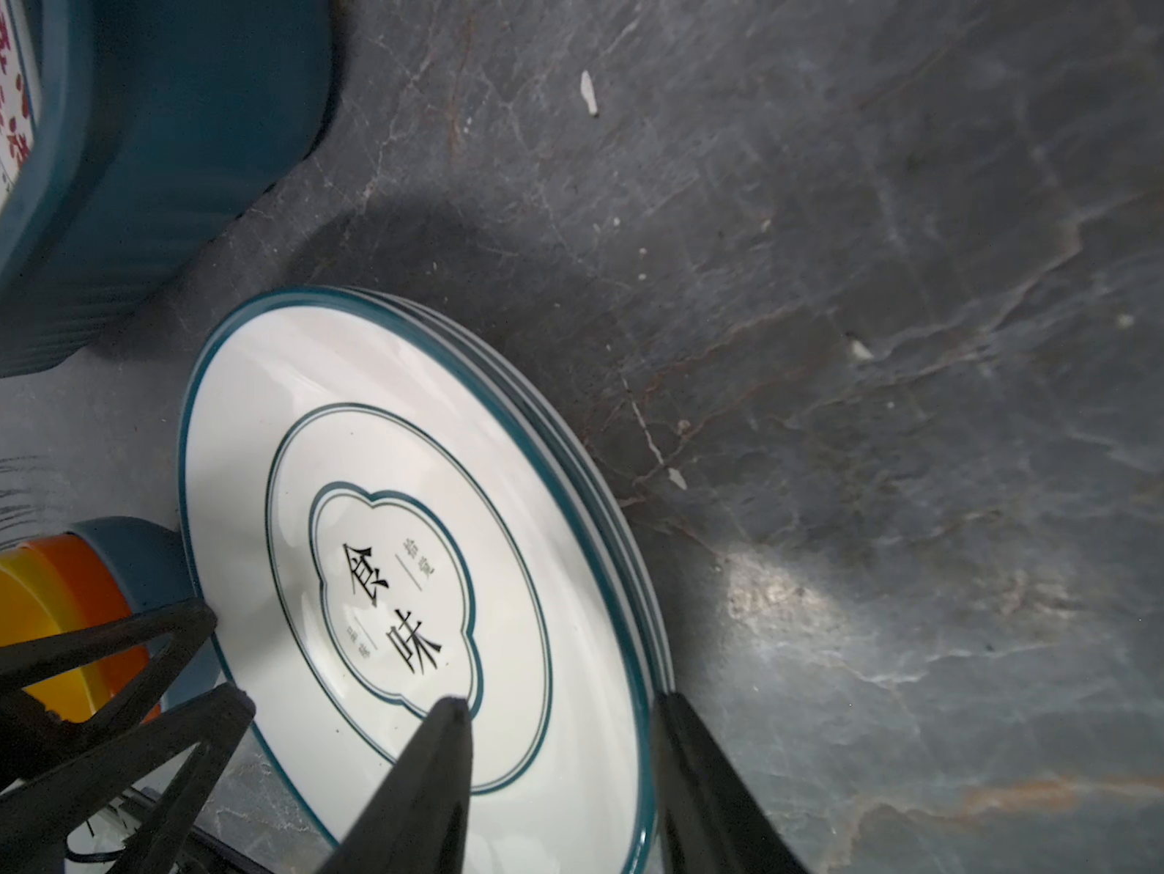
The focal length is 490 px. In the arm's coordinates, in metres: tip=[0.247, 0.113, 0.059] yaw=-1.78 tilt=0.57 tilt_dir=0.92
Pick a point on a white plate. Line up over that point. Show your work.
White plate: at (405, 570)
Where the gripper would land: (593, 662)
Gap right in the picture ≈ -0.074 m
Gap up in the picture ≈ -0.004 m
Picture right, in the arm's axes = (cos(yaw), sin(yaw)) = (cos(-1.78), sin(-1.78)) = (-0.208, -0.978)
Picture up, in the arm's axes = (-sin(yaw), cos(yaw)) = (0.978, -0.208)
Move = gap right × picture right + gap up × picture up = -0.074 × (-0.208, -0.978) + (-0.004) × (0.978, -0.208) = (0.011, 0.073) m
New position = tip + move = (0.247, 0.113) + (0.011, 0.073) = (0.258, 0.186) m
Length of the move = √(0.011² + 0.073²) = 0.074 m
Lined up already (within 0.02 m)? 0.074 ≥ 0.02, so no
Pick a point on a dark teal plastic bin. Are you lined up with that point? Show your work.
Dark teal plastic bin: at (185, 89)
Where the gripper would land: (593, 662)
Gap right in the picture ≈ -0.097 m
Gap up in the picture ≈ 0.118 m
Picture right, in the arm's axes = (cos(yaw), sin(yaw)) = (cos(-1.78), sin(-1.78)) = (-0.208, -0.978)
Picture up, in the arm's axes = (-sin(yaw), cos(yaw)) = (0.978, -0.208)
Move = gap right × picture right + gap up × picture up = -0.097 × (-0.208, -0.978) + 0.118 × (0.978, -0.208) = (0.136, 0.070) m
New position = tip + move = (0.247, 0.113) + (0.136, 0.070) = (0.383, 0.183) m
Length of the move = √(0.136² + 0.070²) = 0.153 m
Lined up (within 0.02 m)? 0.153 ≥ 0.02, so no
